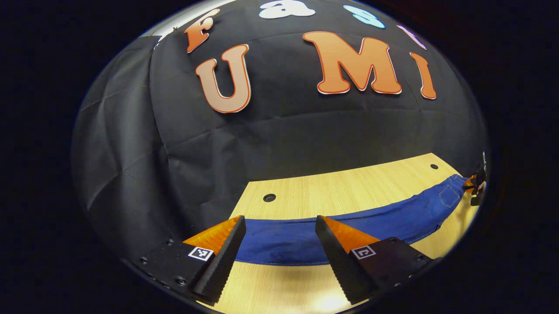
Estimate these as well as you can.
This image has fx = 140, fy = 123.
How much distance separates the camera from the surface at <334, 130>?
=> 47.7 cm
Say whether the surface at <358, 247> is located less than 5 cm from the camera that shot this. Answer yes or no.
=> no
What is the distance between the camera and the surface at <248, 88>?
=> 41.7 cm
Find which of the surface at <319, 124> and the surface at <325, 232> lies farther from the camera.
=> the surface at <319, 124>
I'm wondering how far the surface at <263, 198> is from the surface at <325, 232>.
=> 50.2 cm
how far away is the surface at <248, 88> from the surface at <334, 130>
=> 35.4 cm
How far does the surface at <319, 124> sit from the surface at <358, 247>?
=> 46.4 cm
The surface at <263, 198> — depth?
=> 58.5 cm
